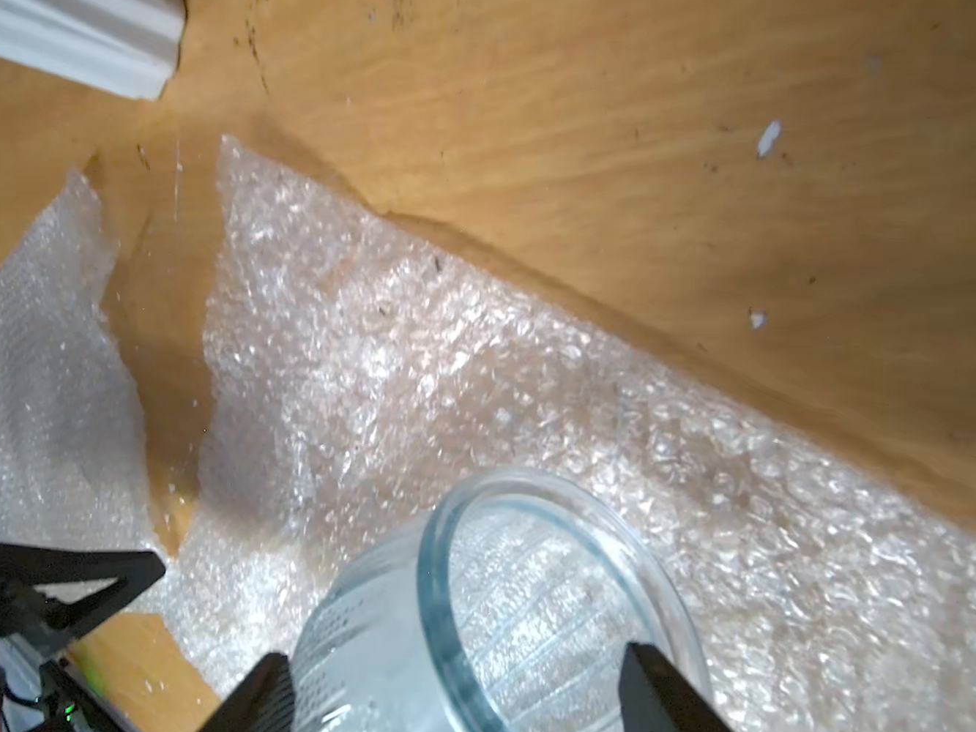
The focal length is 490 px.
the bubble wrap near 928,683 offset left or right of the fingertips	right: 4.9in
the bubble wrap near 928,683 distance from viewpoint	5.0in
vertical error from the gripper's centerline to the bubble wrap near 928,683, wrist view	down: 1.2in
